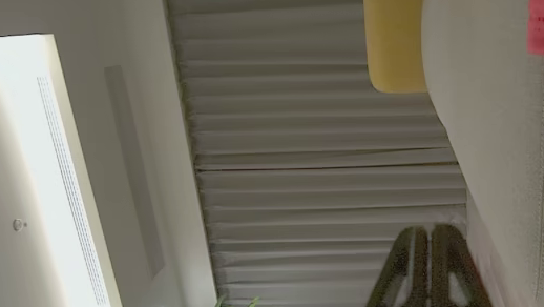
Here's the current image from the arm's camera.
What depth does the camera see the point at 214,159 at? (in centimeters) Digits only.

409

How far back from the lens is the point at 482,152? (in centimeters) Digits only.

75

From the camera's point of view, which is nearer: the point at 423,42 or the point at 419,144?

point at 423,42

Find the depth of the point at 147,139. (in centimeters) Digits only.

409

Tell me the distance from the camera to the point at 106,121. (in centimeters) Digits only.

366

Camera-to-point at 238,188 range? (in centimeters) Digits only.

410

dist the point at 106,121 to the point at 147,139? (in centimeters) Digits only.

46

